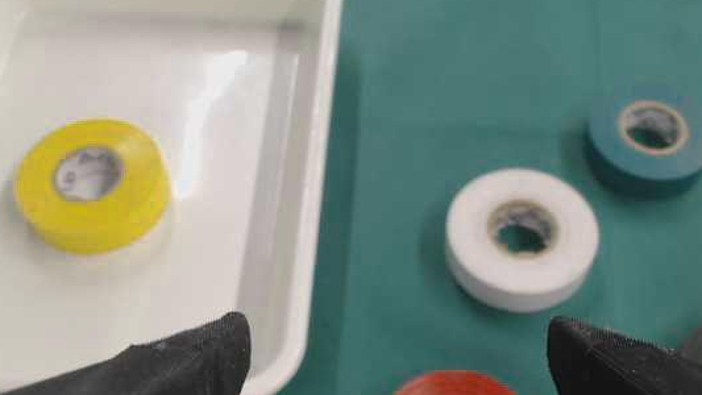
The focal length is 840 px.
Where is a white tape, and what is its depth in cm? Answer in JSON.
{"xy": [527, 277], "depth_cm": 40.8}
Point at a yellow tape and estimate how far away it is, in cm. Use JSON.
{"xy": [91, 188], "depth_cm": 43.9}
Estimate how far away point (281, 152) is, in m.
0.465
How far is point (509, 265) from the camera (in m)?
0.411
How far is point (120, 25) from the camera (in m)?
0.511
